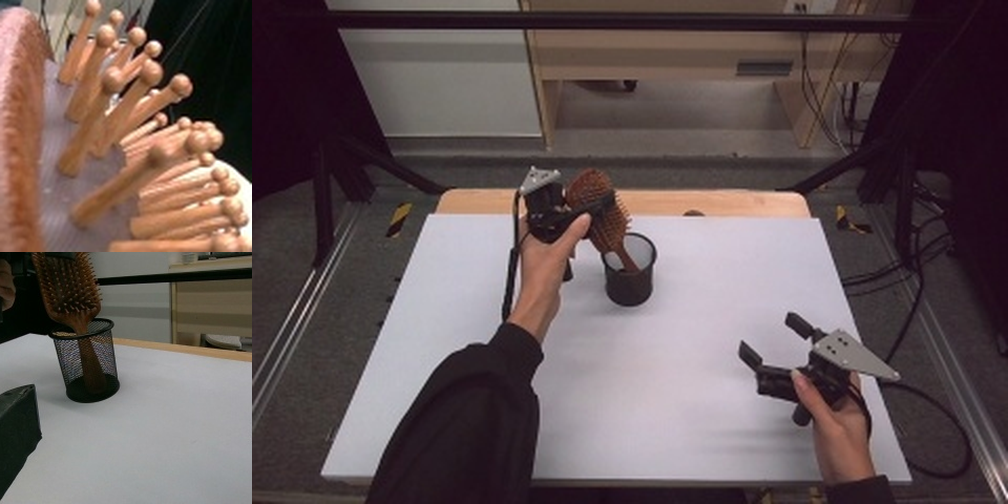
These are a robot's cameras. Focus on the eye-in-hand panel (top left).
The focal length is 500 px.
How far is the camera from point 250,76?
1.49 m

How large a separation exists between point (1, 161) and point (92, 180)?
0.110ft

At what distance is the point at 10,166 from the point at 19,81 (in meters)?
0.02

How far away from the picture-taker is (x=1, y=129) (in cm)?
7.1

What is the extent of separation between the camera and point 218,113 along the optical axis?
5.122ft

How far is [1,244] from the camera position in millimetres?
62

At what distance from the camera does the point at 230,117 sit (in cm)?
154.5

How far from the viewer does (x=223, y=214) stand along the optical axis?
95 mm

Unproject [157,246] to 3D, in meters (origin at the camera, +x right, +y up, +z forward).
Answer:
(0.005, -0.022, 0.091)

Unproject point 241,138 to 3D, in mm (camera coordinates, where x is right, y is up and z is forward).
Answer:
(337, -39, 1519)

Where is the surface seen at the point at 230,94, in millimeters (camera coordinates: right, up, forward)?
(306, 91, 1538)

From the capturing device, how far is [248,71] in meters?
1.49

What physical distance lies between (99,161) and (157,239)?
0.02m

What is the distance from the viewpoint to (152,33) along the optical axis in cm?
138.2

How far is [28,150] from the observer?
73mm
